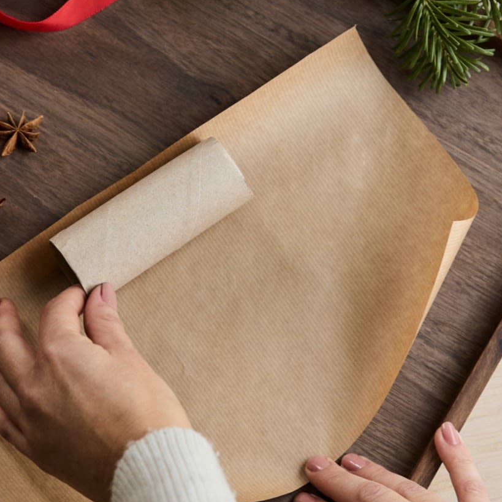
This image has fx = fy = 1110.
**Tell me how wide the rolled brown paper near (152, 217) is.**
About 0.040 meters

**So how far is the brown kraft paper sheet near (243, 288) from the rolled brown paper near (152, 217)?**
About 0.067 meters

**distance camera the rolled brown paper near (152, 217)**
About 0.554 meters

**Check the length of the rolled brown paper near (152, 217).**
About 0.100 meters

